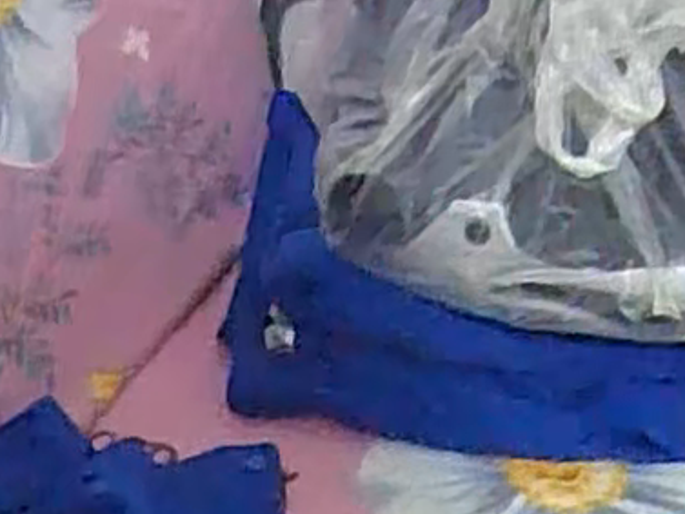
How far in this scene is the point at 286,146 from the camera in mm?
999

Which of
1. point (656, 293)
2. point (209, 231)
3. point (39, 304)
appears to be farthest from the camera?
point (209, 231)

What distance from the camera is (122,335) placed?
857 millimetres

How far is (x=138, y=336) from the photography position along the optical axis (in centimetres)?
87.2

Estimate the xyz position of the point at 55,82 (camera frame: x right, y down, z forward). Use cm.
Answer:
(-17.1, -10.4, 77.8)

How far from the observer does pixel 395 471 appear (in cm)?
77.7

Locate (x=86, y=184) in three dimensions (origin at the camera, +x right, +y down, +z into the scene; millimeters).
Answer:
(-160, -46, 823)

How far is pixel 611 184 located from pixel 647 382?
123mm

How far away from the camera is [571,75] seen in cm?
71.9

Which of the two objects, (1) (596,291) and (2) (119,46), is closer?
(1) (596,291)

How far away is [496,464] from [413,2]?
282 millimetres

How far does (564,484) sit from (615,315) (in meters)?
0.11

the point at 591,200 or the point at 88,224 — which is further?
the point at 88,224

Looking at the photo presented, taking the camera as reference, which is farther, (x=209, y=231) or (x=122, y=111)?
(x=209, y=231)

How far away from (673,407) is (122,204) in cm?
37.4

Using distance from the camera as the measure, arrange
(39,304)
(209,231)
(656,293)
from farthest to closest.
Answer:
1. (209,231)
2. (39,304)
3. (656,293)

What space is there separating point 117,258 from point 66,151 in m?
0.09

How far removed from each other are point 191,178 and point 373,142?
205 mm

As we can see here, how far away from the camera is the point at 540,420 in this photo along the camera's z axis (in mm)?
781

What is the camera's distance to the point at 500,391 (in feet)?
2.58

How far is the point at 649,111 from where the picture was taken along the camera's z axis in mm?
714

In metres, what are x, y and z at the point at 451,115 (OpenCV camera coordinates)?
(0.065, -0.085, 0.772)

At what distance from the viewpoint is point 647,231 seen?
71.4 centimetres
